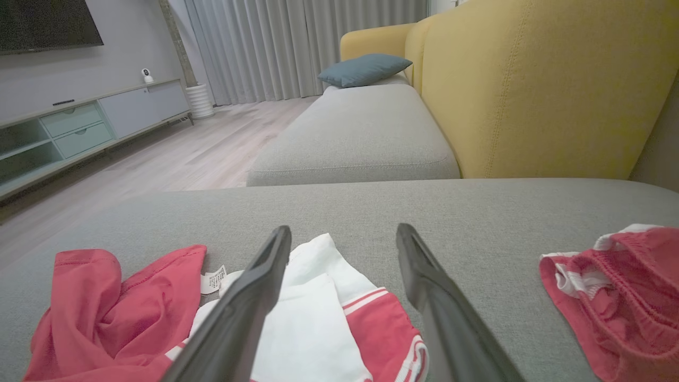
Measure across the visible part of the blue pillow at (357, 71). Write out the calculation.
Physical size: about 52.7 cm
Edges: (324, 81), (405, 59)
Size in the image = sqrt((405 - 324)^2 + (81 - 59)^2) = 84 px
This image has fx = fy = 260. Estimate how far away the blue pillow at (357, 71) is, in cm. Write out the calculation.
Depth = focal length * physical size / size in the image = 260 * 52.7 / 84 = 163.1 cm
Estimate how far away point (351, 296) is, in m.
0.242
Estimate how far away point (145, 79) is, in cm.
260.5
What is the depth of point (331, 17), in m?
3.112
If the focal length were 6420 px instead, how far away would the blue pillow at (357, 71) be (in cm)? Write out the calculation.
Depth = focal length * physical size / size in the image = 6420 * 52.7 / 84 = 4027.8 cm
